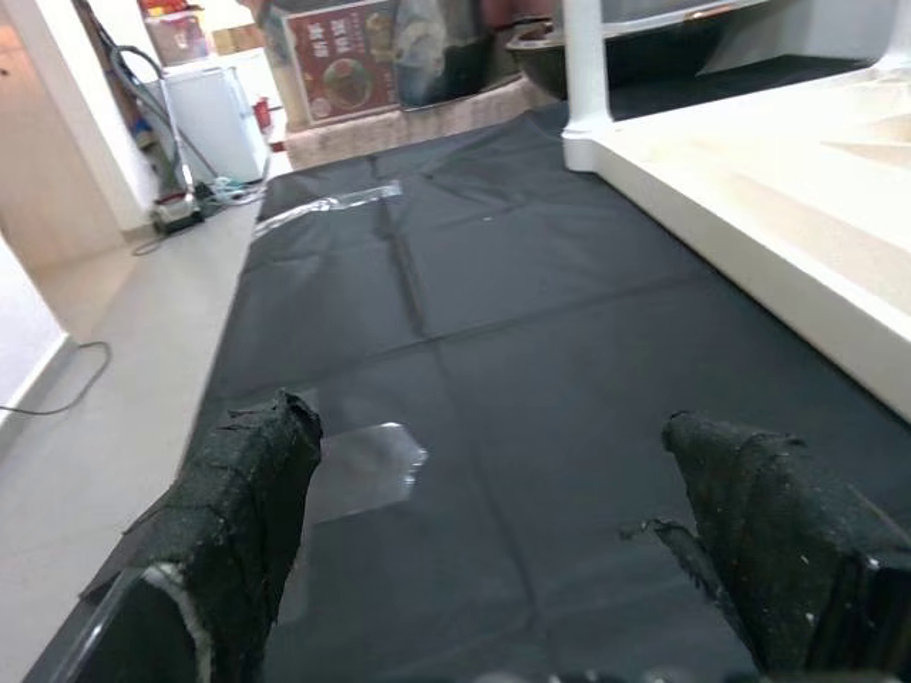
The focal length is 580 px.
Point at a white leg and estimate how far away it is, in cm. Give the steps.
Position in the image: (587, 64)
Edges: (568, 85), (607, 85)
Size in pixels = 607 - 568 = 39 px
Actual size ~ 4.1 cm
Distance from the camera = focal length * actual size / size in pixels = 580 * 4.1 / 39 = 61.0 cm
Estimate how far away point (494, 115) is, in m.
1.172
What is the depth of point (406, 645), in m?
0.201
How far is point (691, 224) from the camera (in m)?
0.420
